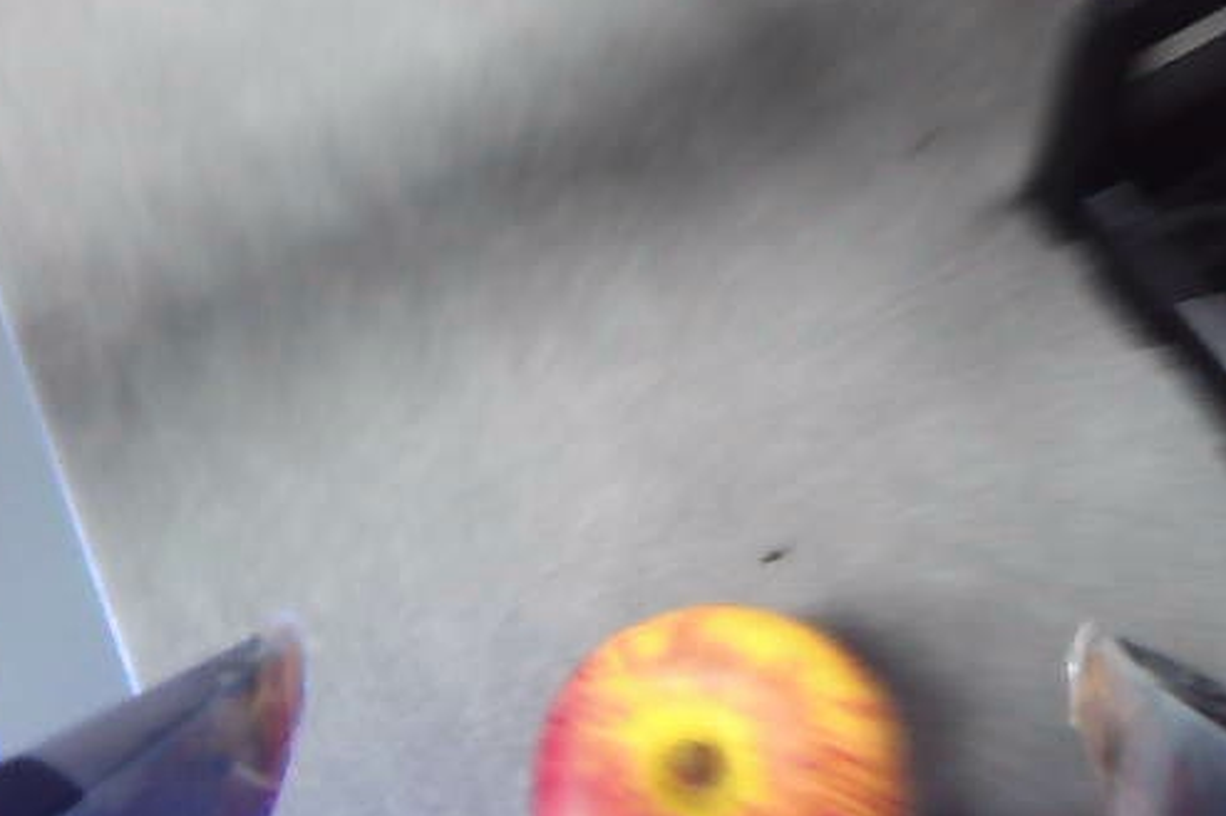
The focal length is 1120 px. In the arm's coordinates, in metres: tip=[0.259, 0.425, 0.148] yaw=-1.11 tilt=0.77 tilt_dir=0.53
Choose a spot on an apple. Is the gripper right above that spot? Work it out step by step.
Apple: at (725, 782)
Spot straight below the gripper: (721, 757)
Gap right in the image ≈ 0.001 m
Gap up in the image ≈ -0.005 m
Image right, in the arm's axes = (cos(yaw), sin(yaw)) = (cos(-1.11), sin(-1.11)) = (0.445, -0.896)
Image up, in the arm's axes = (-sin(yaw), cos(yaw)) = (0.896, 0.445)
Move = gap right × image right + gap up × image up = 0.001 × (0.445, -0.896) + (-0.005) × (0.896, 0.445) = (-0.004, -0.003) m
New position = tip + move = (0.259, 0.425) + (-0.004, -0.003) = (0.255, 0.422) m
Distance to move = √((-0.004)² + (-0.003)²) = 0.005 m
Lined up (within 0.02 m)? 0.005 < 0.02, so yes
